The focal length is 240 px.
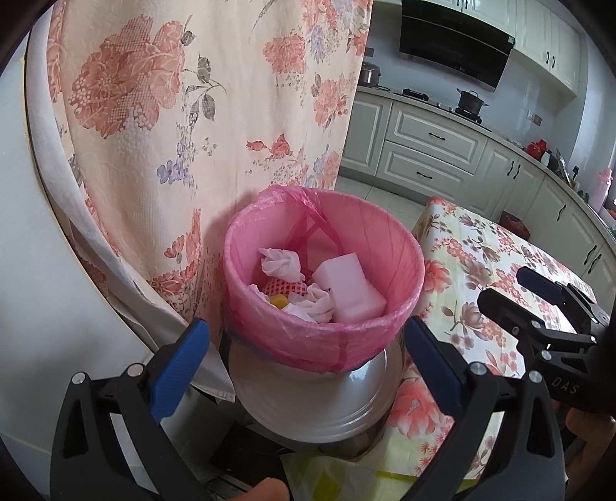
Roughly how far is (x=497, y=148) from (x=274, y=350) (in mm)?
1869

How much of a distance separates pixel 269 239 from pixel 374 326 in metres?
0.22

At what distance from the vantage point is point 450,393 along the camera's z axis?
0.205ft

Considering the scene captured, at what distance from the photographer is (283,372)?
353 millimetres

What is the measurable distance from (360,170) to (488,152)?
1.05 metres

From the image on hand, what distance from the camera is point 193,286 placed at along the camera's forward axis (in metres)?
0.23

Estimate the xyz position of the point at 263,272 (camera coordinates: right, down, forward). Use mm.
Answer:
(-71, 31, 384)

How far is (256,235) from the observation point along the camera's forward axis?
1.094 feet

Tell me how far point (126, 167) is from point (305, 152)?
36.7 cm

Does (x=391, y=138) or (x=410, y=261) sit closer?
(x=410, y=261)

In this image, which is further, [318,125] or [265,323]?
[318,125]

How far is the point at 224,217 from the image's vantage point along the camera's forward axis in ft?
1.03

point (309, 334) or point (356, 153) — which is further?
point (356, 153)

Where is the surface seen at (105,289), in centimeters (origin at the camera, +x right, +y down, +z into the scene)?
(-18.4, 3.3, 15.7)

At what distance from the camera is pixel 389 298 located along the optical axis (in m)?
0.33

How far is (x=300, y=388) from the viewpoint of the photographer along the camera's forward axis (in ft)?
1.11

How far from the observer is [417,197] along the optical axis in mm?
1714

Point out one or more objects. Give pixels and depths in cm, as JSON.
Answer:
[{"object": "flowered cloth", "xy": [193, 116], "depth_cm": 18.9}, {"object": "white foam block", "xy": [350, 291], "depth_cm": 32.0}, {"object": "trash bin", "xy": [327, 367], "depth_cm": 24.4}, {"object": "pink bag", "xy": [400, 270], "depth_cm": 30.7}]
